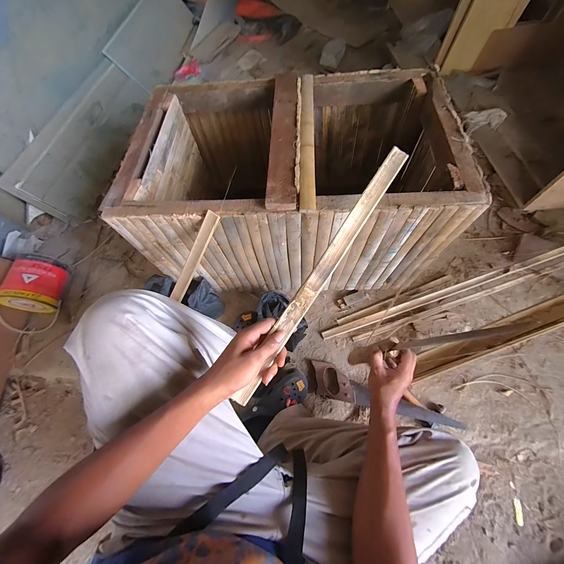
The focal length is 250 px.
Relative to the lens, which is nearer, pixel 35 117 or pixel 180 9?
pixel 35 117

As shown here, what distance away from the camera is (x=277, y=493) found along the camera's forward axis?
392 millimetres

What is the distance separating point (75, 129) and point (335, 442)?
4.958 ft

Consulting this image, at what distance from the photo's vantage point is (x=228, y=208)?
0.510 meters

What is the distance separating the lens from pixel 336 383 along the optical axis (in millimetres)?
729

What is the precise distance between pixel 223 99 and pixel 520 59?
1.644 meters

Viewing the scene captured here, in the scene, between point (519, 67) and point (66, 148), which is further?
point (519, 67)

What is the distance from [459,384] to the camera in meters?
0.716

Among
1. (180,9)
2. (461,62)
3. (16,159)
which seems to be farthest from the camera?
(180,9)

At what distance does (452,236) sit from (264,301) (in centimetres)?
49.8

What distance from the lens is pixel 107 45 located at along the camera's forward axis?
1.222m

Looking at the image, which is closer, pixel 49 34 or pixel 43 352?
pixel 43 352

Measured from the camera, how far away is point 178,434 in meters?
0.317

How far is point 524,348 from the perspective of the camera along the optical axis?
2.459ft

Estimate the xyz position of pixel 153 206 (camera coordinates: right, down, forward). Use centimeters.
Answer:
(-26.9, -15.9, 51.9)

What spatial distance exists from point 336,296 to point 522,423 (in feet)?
1.991

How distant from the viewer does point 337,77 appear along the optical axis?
667 mm

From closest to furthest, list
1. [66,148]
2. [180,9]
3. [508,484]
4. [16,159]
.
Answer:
[508,484] < [16,159] < [66,148] < [180,9]

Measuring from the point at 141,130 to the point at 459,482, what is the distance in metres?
1.014

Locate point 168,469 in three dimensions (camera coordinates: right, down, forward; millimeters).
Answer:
(-165, 274, 360)

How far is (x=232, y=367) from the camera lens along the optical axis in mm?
323

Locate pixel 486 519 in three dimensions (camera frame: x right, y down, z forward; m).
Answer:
(0.515, 0.596, 0.621)

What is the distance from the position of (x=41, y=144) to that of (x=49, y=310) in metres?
0.674
